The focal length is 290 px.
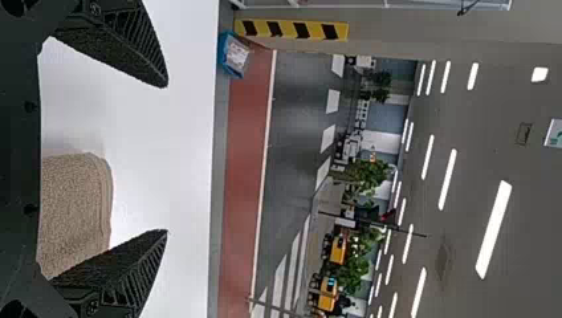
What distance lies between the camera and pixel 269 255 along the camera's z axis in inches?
159.90

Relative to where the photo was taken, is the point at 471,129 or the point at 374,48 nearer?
the point at 374,48

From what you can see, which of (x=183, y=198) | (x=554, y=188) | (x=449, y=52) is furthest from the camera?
(x=554, y=188)

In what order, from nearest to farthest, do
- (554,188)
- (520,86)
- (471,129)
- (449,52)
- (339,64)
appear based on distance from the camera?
(449,52), (554,188), (520,86), (471,129), (339,64)

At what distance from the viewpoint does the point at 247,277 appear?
3381mm

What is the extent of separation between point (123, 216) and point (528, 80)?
4.41 metres

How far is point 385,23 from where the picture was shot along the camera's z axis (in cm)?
170.5

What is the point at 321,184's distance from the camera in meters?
7.40

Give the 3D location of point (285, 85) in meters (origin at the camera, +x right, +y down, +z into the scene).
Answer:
(0.054, -0.883, 3.504)

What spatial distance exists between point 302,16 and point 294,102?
2.16m

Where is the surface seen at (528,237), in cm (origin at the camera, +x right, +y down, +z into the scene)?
(241.4, 78.3, 277.8)

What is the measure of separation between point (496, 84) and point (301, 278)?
5433 mm

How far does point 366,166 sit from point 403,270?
322.5 centimetres

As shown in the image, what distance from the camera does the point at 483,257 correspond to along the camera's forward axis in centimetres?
355.7

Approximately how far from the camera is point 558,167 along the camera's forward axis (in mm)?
2526

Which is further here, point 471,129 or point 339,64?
point 339,64

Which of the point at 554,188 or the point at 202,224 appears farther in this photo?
the point at 554,188

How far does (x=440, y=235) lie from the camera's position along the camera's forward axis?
5487 millimetres

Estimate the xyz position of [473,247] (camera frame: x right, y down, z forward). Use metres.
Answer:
(2.670, 1.239, 3.940)

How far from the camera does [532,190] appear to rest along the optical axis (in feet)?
9.33

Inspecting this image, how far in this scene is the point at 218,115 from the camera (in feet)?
7.22

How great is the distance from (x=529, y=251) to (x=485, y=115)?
240.0cm

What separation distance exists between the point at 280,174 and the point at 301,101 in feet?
3.90
